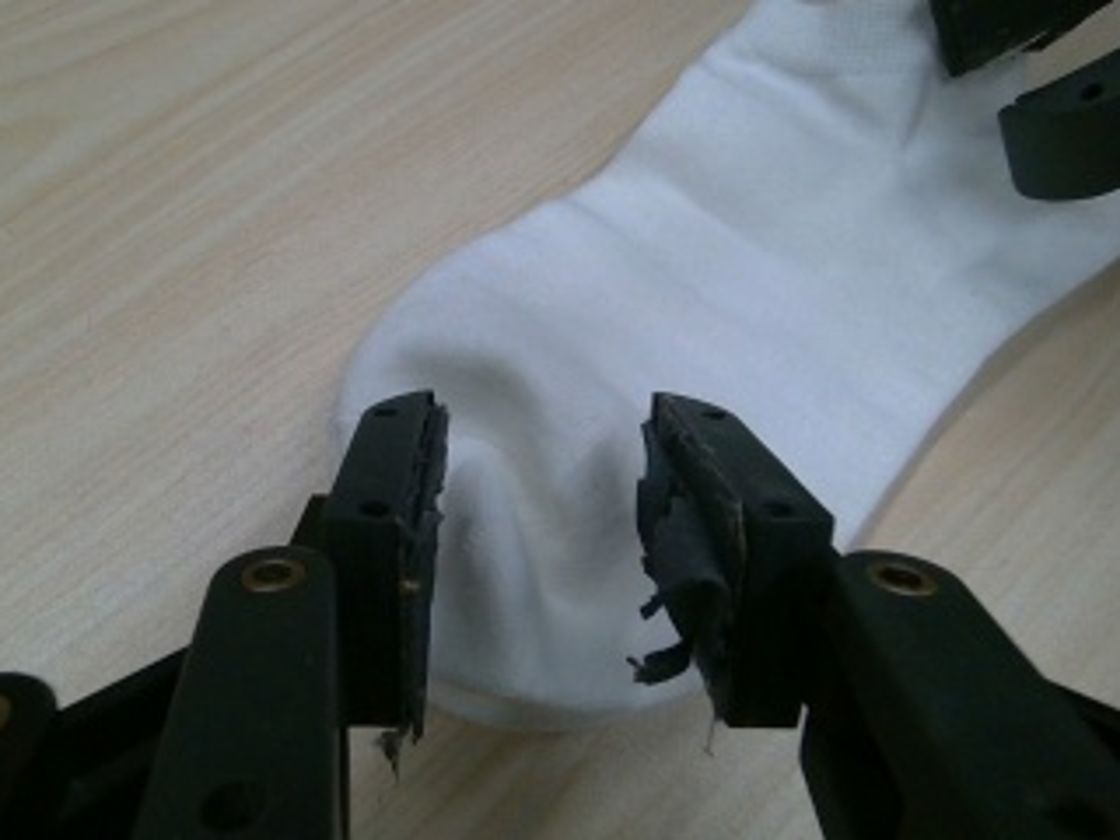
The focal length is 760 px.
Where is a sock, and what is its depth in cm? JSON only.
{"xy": [792, 264], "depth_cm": 14.5}
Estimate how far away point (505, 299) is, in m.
0.12
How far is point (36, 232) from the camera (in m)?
0.15
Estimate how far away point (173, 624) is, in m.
0.12
